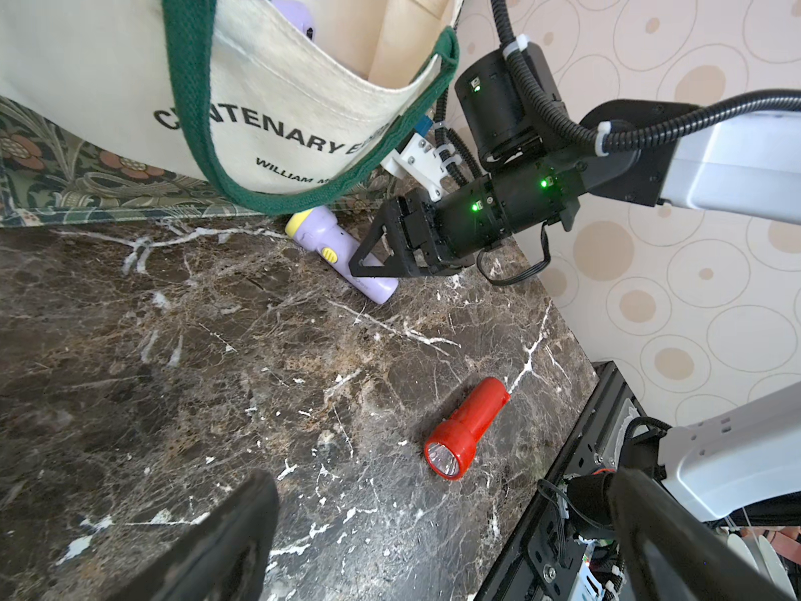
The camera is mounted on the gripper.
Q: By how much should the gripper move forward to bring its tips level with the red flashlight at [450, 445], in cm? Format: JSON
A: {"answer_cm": 15.9}
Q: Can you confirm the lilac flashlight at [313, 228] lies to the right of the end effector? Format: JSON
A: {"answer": false}
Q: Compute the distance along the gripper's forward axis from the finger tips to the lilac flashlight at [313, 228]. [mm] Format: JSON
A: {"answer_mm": 266}
